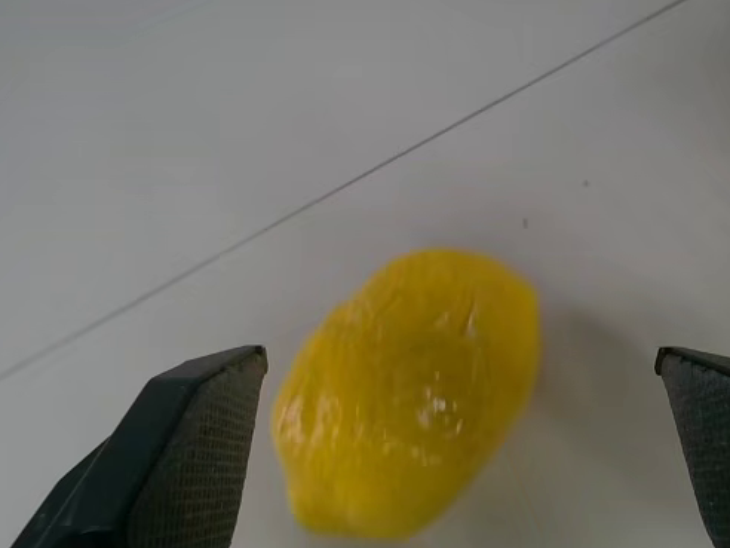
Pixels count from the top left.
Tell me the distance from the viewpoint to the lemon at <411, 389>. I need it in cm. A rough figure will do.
12 centimeters.
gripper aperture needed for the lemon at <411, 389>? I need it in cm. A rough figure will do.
5 centimeters.
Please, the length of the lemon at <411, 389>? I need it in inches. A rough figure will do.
3 inches.
